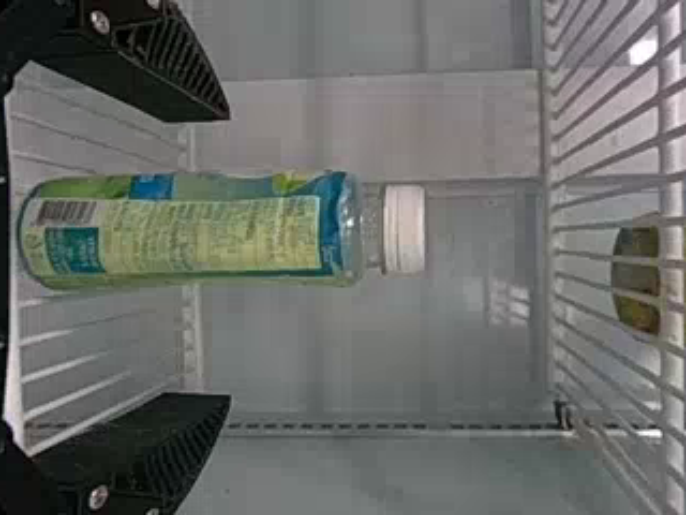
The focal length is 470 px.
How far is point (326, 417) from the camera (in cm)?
36.5
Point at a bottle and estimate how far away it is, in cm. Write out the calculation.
Location: (116, 230)
Edges: (220, 175), (221, 278)
Size in pixels = sqrt((221 - 220)^2 + (278 - 175)^2) = 103 px
Actual size ≈ 4.7 cm
Distance from the camera = focal length * actual size / size in pixels = 470 * 4.7 / 103 = 21.4 cm
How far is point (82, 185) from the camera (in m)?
0.210
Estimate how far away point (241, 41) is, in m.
0.385
